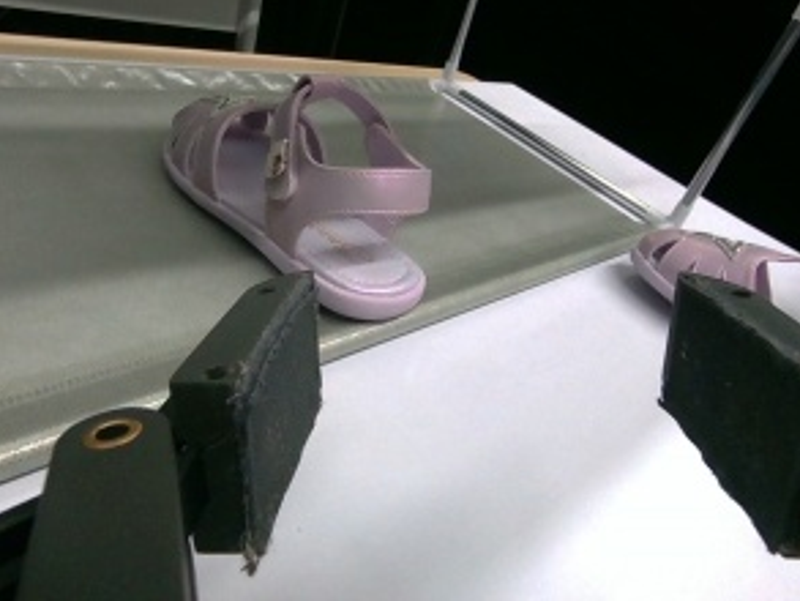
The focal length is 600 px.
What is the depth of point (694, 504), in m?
0.23
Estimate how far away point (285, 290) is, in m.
0.09
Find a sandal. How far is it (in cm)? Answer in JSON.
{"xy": [315, 211], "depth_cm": 23.0}
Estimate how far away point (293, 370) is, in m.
0.09
